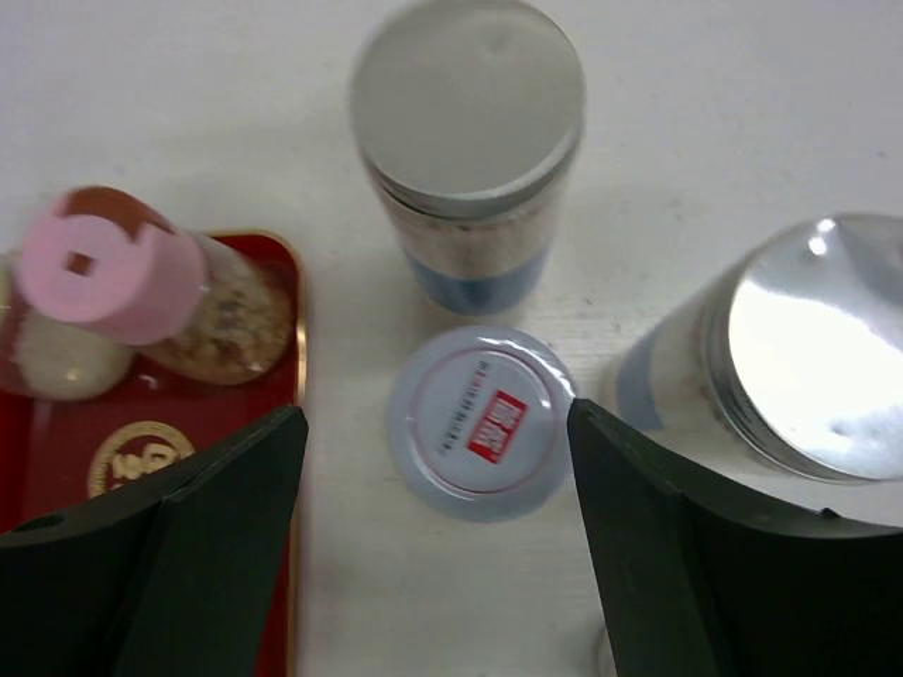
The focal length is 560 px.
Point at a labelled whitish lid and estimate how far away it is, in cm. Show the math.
Position in the image: (481, 398)
Edges: (474, 521), (486, 328)
Apparent span = √((486 - 474)² + (521 - 328)²) = 193 px
Physical span ≈ 6.0 cm
Distance from the camera = focal length · physical span / apparent span = 560 · 6.0 / 193 = 17.4 cm
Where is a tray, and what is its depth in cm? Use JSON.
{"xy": [158, 416], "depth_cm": 27.8}
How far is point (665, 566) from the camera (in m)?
0.082
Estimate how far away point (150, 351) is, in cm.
21.3
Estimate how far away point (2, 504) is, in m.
0.270
